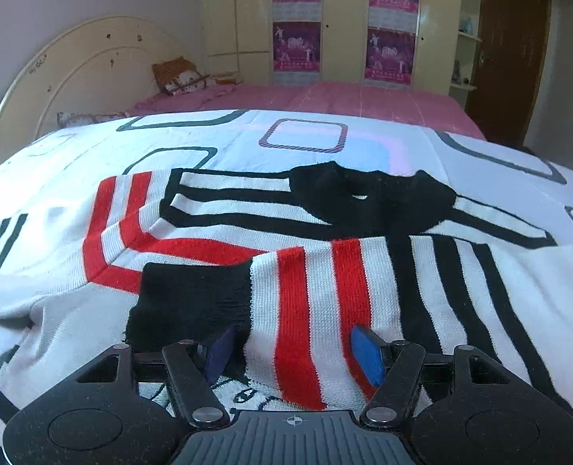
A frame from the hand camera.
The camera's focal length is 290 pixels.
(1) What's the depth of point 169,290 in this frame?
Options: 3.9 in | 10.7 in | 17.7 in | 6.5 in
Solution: 6.5 in
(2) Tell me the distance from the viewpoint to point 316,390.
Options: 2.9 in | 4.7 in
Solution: 4.7 in
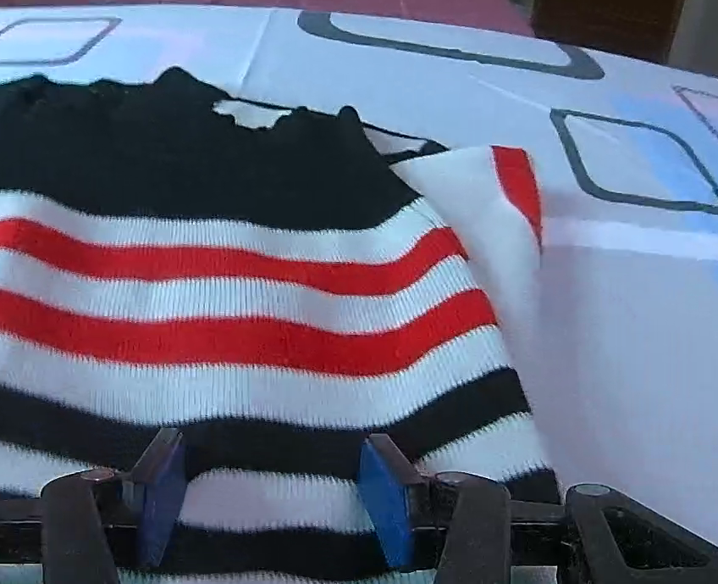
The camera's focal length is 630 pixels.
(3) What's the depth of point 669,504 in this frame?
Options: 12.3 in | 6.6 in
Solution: 6.6 in
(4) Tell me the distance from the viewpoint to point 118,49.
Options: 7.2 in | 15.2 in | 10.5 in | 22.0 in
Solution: 15.2 in
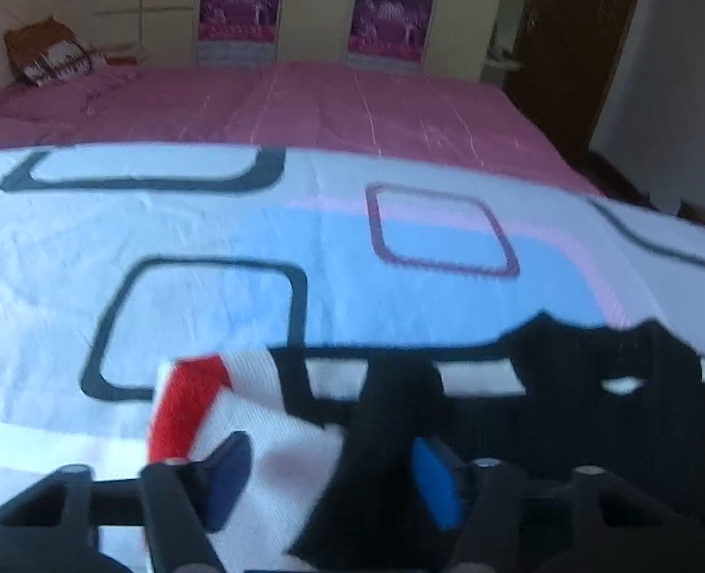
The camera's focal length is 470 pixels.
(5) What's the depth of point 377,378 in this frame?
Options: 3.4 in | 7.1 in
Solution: 7.1 in
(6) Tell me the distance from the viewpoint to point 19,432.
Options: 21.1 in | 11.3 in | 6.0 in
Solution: 6.0 in
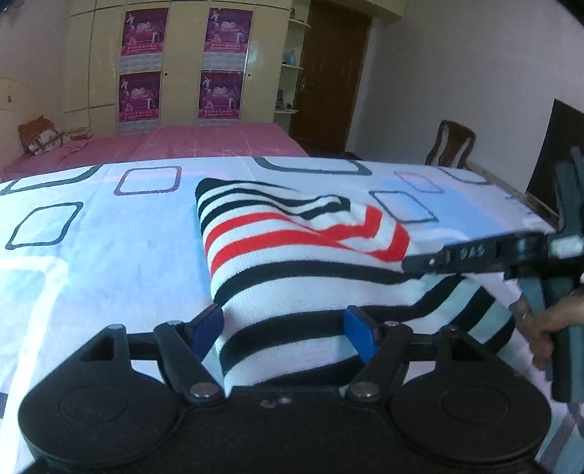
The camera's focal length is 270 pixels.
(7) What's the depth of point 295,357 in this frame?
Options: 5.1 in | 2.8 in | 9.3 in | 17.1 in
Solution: 5.1 in
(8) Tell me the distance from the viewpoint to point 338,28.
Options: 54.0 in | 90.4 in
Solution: 90.4 in
